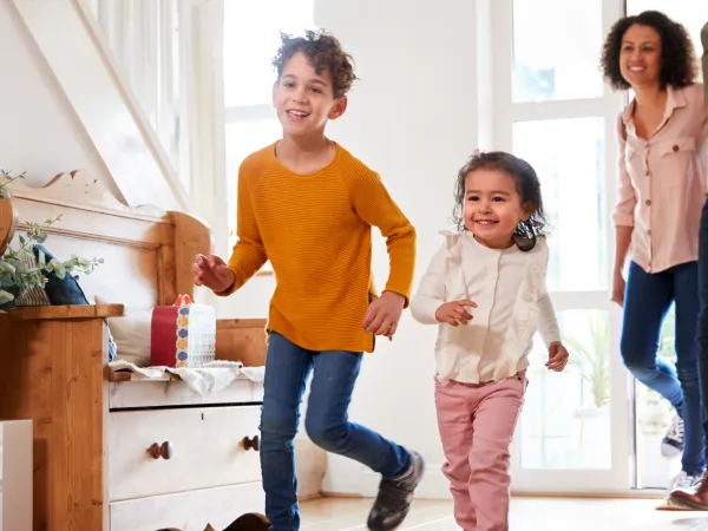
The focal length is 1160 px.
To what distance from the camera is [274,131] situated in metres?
4.60

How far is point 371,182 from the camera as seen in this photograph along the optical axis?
254 centimetres

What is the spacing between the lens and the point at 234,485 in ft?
9.88

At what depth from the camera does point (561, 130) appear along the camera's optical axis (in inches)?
168

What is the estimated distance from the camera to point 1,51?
3107 mm

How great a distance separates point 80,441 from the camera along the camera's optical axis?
103 inches

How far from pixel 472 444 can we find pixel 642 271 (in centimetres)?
104

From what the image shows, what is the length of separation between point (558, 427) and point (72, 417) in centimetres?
210

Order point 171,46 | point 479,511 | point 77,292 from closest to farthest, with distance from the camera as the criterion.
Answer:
point 479,511
point 77,292
point 171,46

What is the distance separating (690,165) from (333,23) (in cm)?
168

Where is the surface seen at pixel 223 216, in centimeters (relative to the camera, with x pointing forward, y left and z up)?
(454, 51, 19)

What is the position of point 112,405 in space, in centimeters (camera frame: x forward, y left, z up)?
(264, 55, -32)

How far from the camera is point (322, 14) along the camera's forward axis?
434cm

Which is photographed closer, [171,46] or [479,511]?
[479,511]

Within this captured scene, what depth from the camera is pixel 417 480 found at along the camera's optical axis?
2.74 meters

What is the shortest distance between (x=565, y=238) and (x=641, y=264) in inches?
43.9

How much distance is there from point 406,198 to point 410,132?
24 cm

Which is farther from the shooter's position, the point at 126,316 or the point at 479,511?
the point at 126,316

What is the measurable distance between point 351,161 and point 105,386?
0.75 metres

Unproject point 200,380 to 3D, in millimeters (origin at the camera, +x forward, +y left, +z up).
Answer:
(2837, 377, -282)

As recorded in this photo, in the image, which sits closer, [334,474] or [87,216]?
[87,216]

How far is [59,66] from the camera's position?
130 inches

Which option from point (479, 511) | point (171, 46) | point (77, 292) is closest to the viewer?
point (479, 511)
